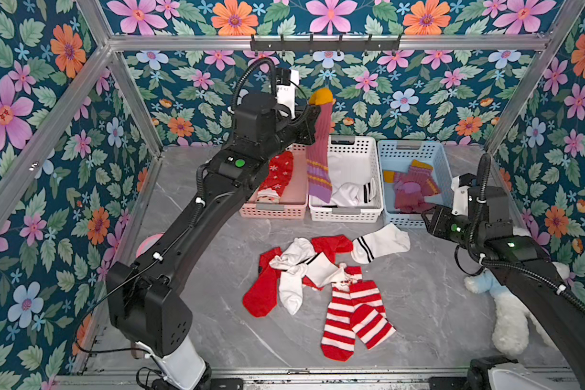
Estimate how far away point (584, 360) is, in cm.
43.6
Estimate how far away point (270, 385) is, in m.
0.777
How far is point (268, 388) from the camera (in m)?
0.770
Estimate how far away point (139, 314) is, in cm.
47.2
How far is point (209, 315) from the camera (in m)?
0.870
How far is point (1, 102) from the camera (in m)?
0.650
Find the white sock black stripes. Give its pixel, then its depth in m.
(369, 189), 1.077 m
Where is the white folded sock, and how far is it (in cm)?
(390, 239), 99.1 cm
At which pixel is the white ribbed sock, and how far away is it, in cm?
(299, 261), 92.2 cm
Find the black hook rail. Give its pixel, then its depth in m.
(339, 45), 0.931 m
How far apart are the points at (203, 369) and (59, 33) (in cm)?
79.5
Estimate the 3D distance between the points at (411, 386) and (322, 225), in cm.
44.9
